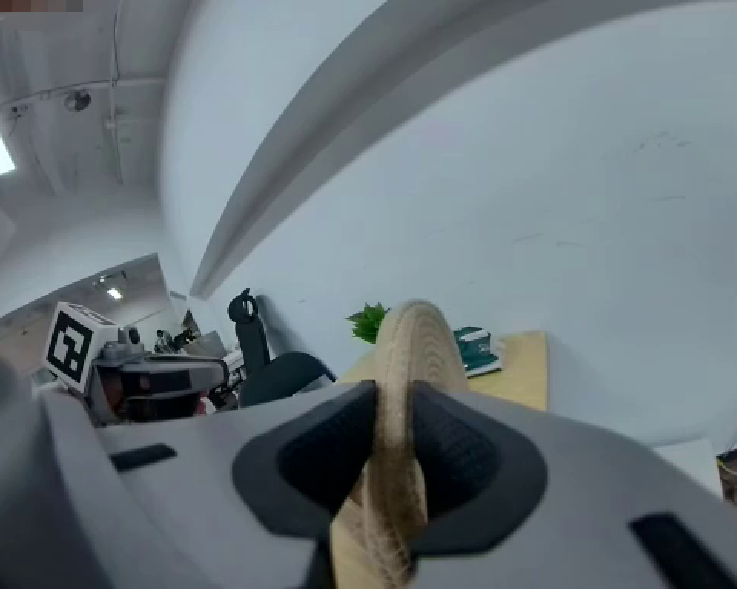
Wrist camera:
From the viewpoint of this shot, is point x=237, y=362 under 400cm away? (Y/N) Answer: Y.
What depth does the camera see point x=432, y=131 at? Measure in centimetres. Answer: 44.0
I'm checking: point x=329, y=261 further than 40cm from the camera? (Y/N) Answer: Y.
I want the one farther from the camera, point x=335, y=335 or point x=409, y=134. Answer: point x=335, y=335
